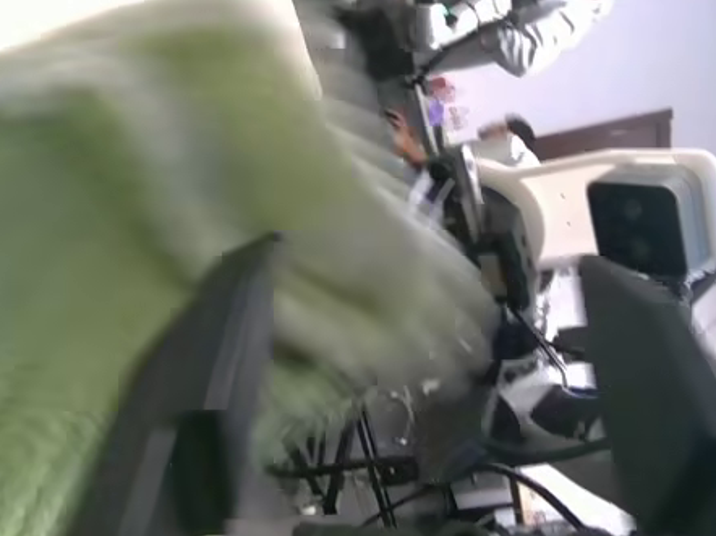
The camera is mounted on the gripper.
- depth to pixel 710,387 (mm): 92
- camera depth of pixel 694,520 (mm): 91
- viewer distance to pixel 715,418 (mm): 88
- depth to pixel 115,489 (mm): 76
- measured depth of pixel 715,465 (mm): 87
